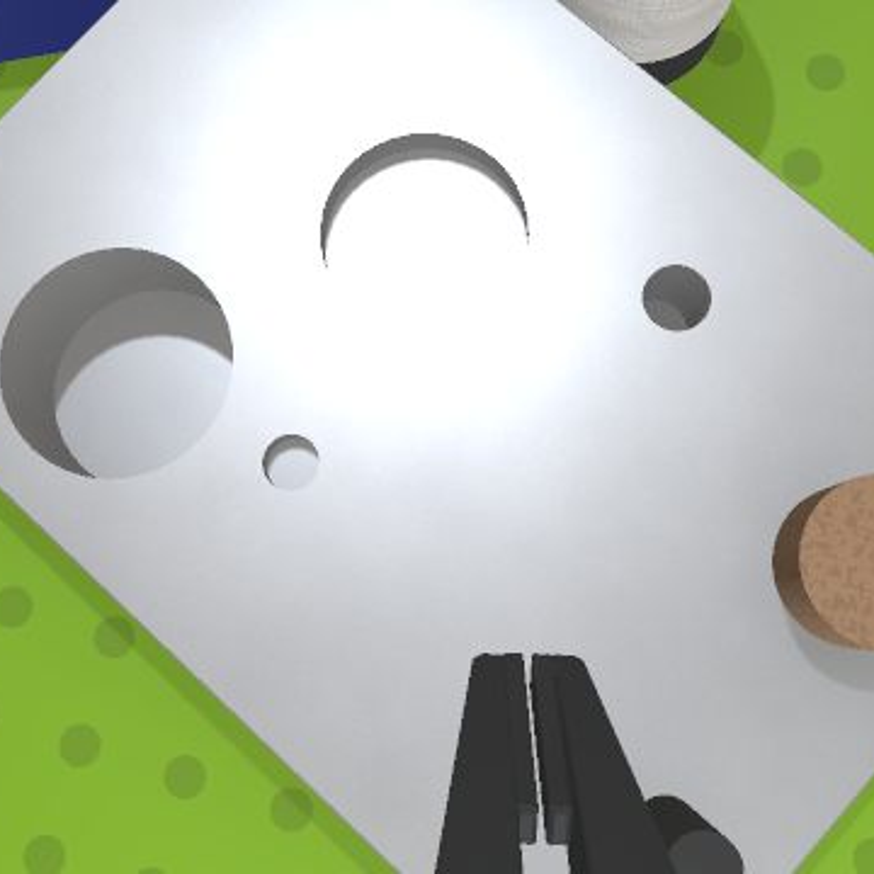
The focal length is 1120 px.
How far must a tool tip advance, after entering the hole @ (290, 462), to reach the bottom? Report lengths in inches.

0.2 inches

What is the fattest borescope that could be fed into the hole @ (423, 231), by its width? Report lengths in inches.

1.7 inches

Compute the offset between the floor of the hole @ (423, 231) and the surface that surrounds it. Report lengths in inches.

0.3 inches

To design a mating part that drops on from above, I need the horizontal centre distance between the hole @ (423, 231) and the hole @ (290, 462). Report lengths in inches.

2.1 inches

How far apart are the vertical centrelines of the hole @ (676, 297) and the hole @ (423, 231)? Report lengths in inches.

2.0 inches

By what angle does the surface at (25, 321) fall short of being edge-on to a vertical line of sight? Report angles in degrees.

0 degrees

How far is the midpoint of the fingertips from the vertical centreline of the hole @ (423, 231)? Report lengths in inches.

3.3 inches

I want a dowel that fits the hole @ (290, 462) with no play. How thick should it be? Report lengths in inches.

0.4 inches

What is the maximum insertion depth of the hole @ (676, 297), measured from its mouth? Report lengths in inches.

1.0 inches

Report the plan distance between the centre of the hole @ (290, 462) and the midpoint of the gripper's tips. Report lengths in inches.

2.1 inches

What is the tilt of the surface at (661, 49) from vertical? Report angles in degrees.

0 degrees

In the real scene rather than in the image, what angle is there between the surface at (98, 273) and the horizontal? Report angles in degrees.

90 degrees

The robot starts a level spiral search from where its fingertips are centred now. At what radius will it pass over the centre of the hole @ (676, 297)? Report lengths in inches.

3.0 inches

